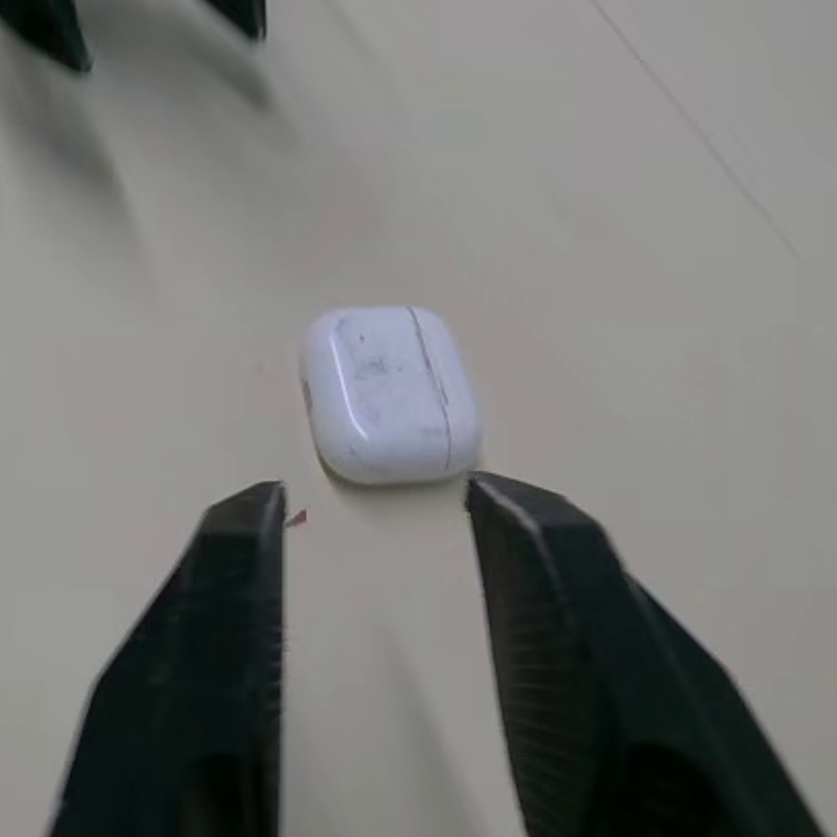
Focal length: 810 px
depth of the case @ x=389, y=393 0.197m or so.
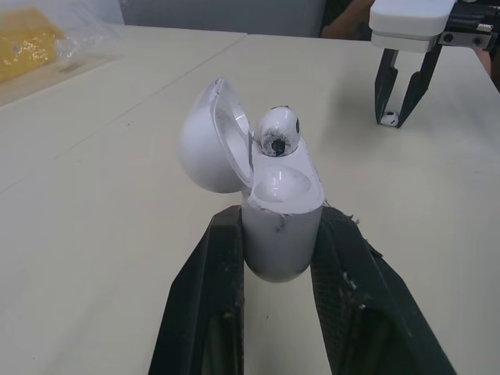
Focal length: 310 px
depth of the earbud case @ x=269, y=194 0.073m or so.
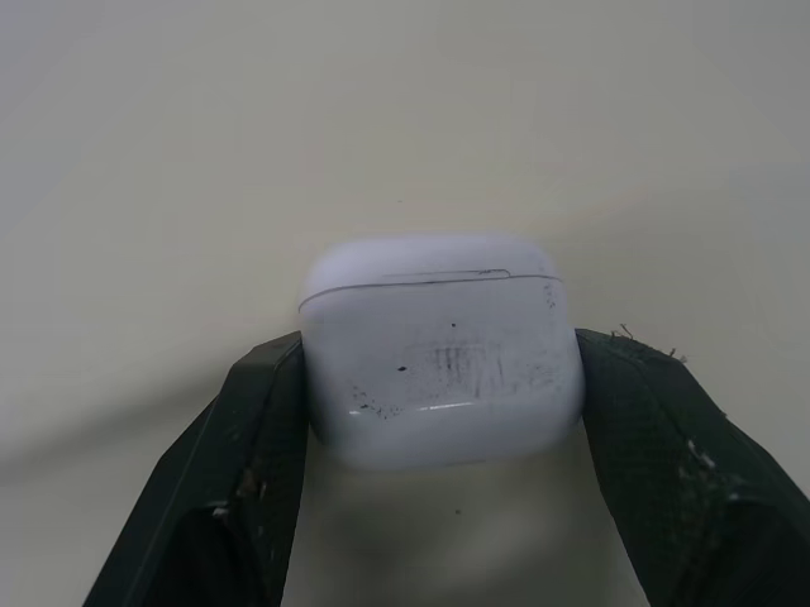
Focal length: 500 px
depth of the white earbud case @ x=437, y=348 0.085m or so.
